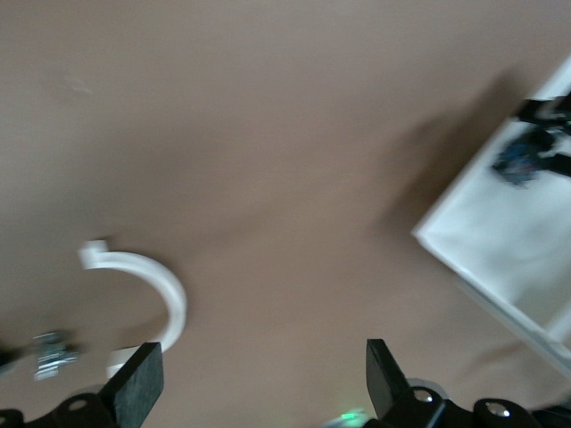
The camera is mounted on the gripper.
Where along the depth axis is the drawer at pixel (500,258), counting from the camera in cm?
=> 50.4 centimetres.
Where along the depth axis is point (151,13), counting from the camera in cm?
=> 32.6 centimetres.
Where along the depth axis is point (213,111), counting from the camera in cm?
=> 37.2 centimetres.
Where along the depth axis is point (365,108), counting from the camera in cm?
=> 40.2 centimetres.
